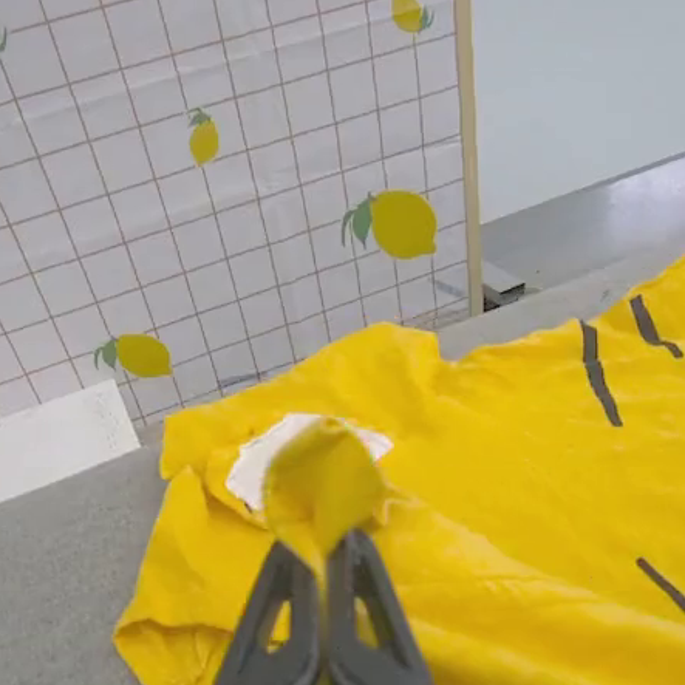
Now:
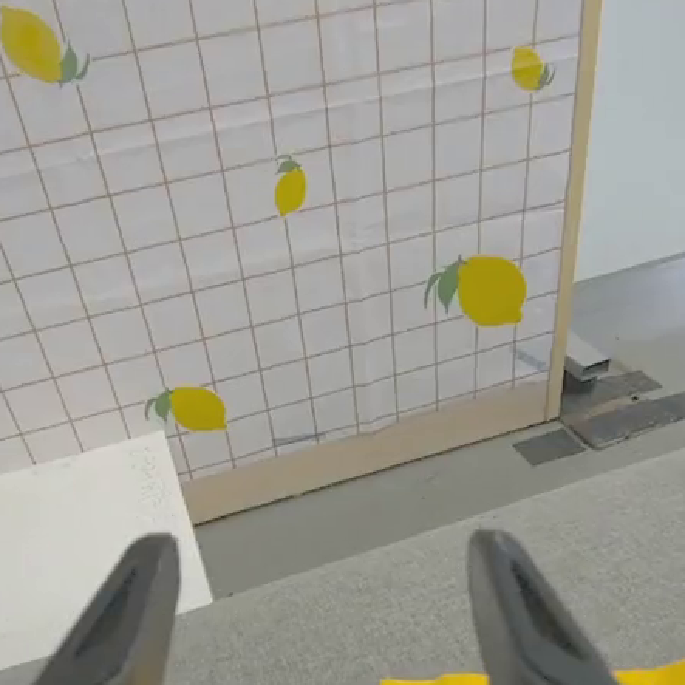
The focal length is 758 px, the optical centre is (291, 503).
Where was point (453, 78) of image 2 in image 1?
[341, 25]
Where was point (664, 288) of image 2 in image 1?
[580, 221]
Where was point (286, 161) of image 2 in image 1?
[197, 114]
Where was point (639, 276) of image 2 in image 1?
[557, 213]
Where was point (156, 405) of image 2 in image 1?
[104, 354]
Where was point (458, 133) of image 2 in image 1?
[352, 77]
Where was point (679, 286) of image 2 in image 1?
[595, 219]
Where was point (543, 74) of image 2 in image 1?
[423, 17]
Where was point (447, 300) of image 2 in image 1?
[363, 236]
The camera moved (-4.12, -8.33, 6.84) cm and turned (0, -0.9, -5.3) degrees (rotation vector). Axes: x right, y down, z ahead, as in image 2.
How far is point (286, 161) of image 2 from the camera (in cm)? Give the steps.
Match in image 1: (197, 114)
Lens distortion: small
With the camera's turn undone = (197, 114) rotated by (0, 0.9, 5.3) degrees = (245, 108)
Parallax in y = 108 - 161 = -53 px
Pixels from centre = 108 - 503 = -395 px
Depth = (focal length × move down - pixels from centre × move ahead) / parallax = (758 × (-8.33) - (-395) × 6.84) / (-53) = (-6314.14 - (-2701.8)) / (-53) = -3612.34 / (-53) = 68.2 cm
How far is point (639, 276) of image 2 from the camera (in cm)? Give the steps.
Match in image 1: (557, 213)
Lens distortion: small
With the camera's turn undone = (557, 213) rotated by (0, 0.9, 5.3) degrees = (596, 238)
Parallax in x = 596 - 639 = -43 px
Pixels from centre = 596 - 291 = 305 px
Depth = (focal length × move right - pixels from centre × move ahead) / parallax = (758 × (-4.12) - 305 × 6.84) / (-43) = (-3122.96 - 2086.2) / (-43) = -5209.16 / (-43) = 121.1 cm
